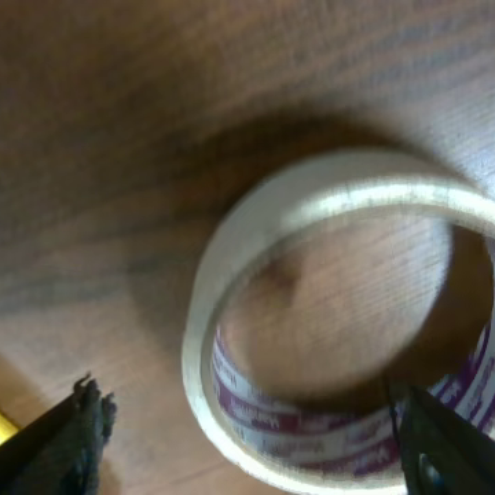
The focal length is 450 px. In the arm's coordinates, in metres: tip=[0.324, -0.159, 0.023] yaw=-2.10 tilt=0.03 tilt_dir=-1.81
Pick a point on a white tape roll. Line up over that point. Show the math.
White tape roll: at (314, 453)
Where the gripper would land: (250, 322)
Offset right in the picture ≈ 0.017 m
Offset up in the picture ≈ -0.034 m
Picture right, in the arm's axes = (cos(yaw), sin(yaw)) = (cos(-2.10), sin(-2.10)) = (-0.505, -0.863)
Picture up, in the arm's axes = (-sin(yaw), cos(yaw)) = (0.863, -0.505)
Move = offset right × picture right + offset up × picture up = 0.017 × (-0.505, -0.863) + (-0.034) × (0.863, -0.505) = (-0.038, 0.002) m
Target = tip + move = (0.324, -0.159) + (-0.038, 0.002) = (0.286, -0.157) m
Length of the move = √((-0.038)² + 0.002²) = 0.038 m
Lined up already (within 0.02 m)? 0.038 ≥ 0.02, so no
